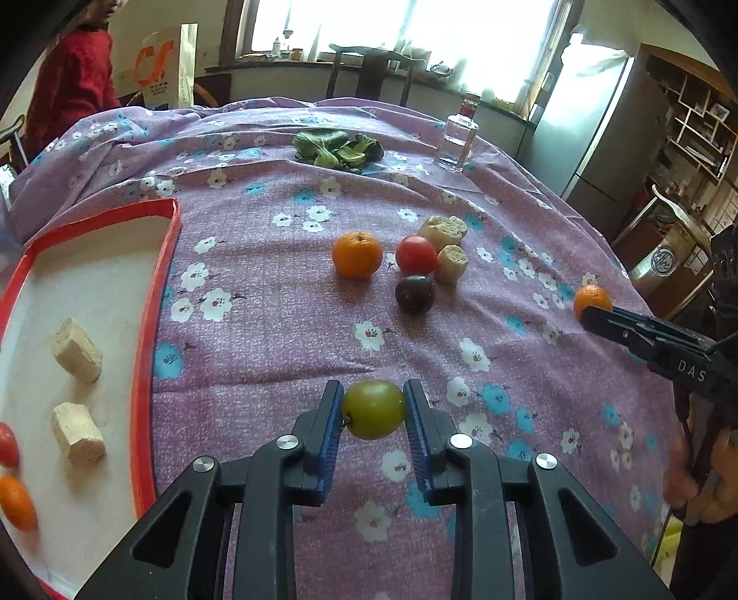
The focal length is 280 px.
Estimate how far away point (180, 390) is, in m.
0.129
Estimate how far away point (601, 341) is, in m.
0.236
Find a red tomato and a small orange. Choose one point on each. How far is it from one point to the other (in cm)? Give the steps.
Red tomato: pixel (416, 257), depth ≈ 20.8 cm
Small orange: pixel (357, 255), depth ≈ 19.2 cm
Difference in the image plane ≈ 4.3 cm
Depth difference = 20.8 - 19.2 = 1.6 cm
Straight-line distance = √(difference in the image plane² + depth difference²) = √(4.3² + 1.6²) = 4.6 cm
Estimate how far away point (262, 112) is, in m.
0.467
